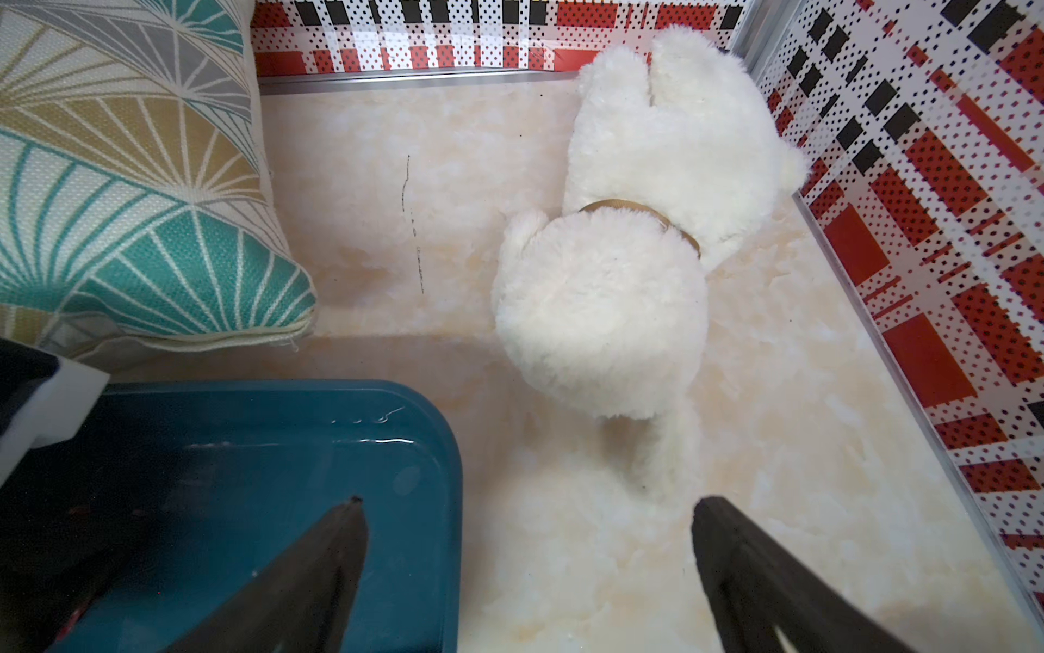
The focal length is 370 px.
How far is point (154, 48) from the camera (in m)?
0.212
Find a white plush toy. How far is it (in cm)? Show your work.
Location: (676, 146)
Endpoints: (546, 393), (731, 55)
Size in the image = √((731 − 546)² + (393 − 55)²) = 385 px
Real size ≈ 23.5 cm
Depth = focal length × real size / size in the image = 370 × 23.5 / 385 = 22.6 cm
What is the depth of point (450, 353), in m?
0.269
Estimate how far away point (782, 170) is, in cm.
23.7
